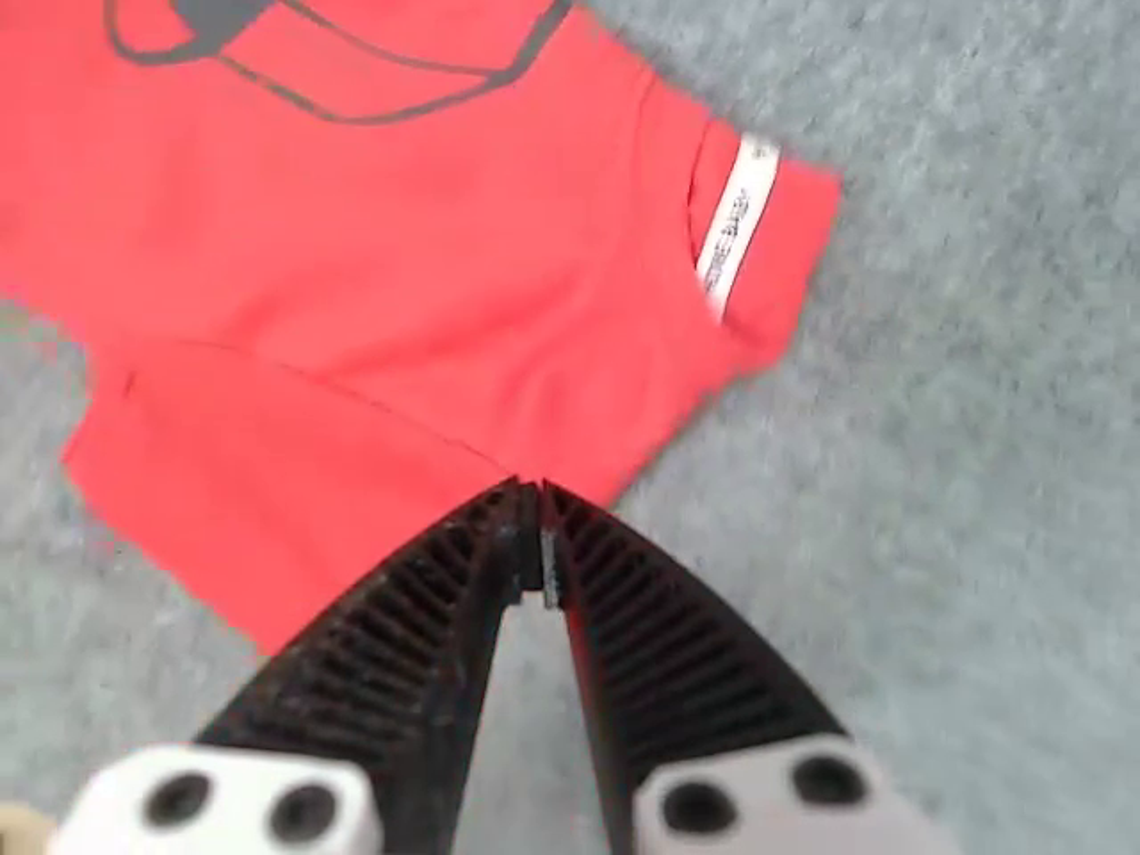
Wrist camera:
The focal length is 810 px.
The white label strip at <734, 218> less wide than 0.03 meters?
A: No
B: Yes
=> B
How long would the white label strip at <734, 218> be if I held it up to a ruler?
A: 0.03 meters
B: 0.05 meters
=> B
